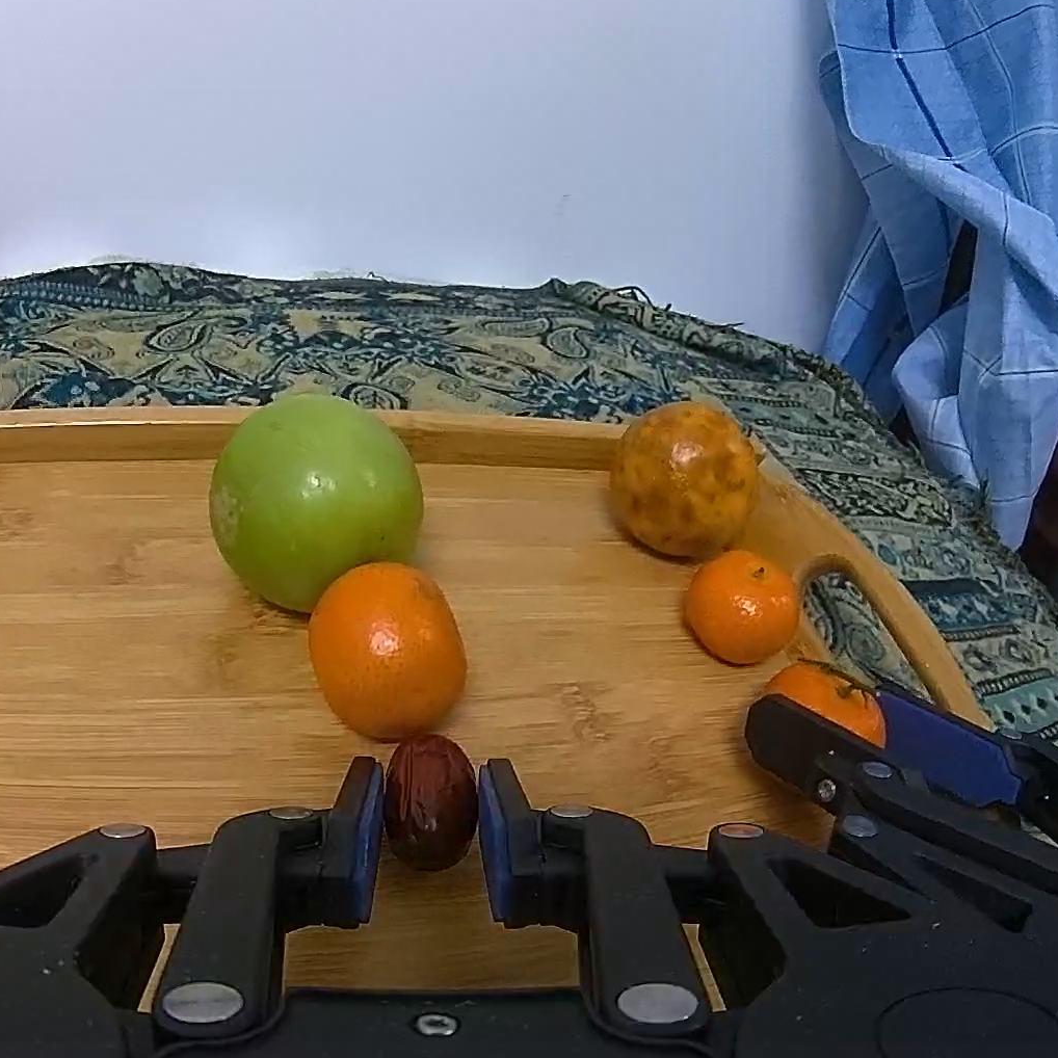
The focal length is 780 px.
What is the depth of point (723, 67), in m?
0.507
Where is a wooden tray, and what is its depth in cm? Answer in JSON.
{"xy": [36, 655], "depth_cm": 19.7}
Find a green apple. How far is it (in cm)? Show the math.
Location: (314, 491)
Edge pixels: (217, 543), (404, 448)
Apparent size = sqrt((404 - 217)^2 + (543 - 448)^2) = 210 px
Real size: about 5.6 cm
Depth = focal length * real size / apparent size = 780 * 5.6 / 210 = 20.8 cm
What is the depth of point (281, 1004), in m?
0.062
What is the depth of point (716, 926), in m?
0.088
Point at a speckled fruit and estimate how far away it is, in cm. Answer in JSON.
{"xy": [684, 468], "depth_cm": 24.3}
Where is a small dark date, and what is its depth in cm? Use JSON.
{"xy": [429, 772], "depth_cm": 15.0}
